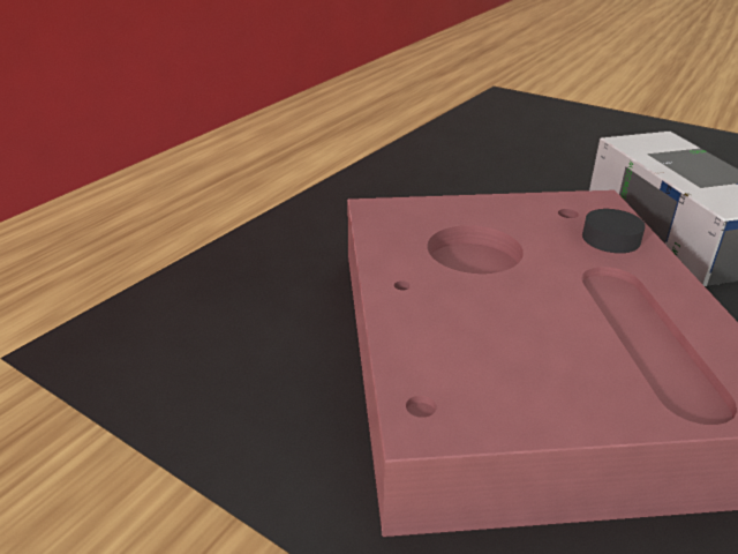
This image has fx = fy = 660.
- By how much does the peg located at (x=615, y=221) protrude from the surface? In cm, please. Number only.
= 1
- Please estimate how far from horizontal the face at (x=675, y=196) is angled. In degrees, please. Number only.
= 89
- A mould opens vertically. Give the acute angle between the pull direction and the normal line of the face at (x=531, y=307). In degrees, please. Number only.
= 0
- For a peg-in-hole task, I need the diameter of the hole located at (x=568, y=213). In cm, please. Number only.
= 1
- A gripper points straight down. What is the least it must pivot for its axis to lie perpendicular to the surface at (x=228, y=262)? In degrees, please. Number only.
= 0
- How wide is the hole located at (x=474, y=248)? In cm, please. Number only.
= 4
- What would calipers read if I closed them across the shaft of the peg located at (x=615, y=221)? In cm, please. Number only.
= 3
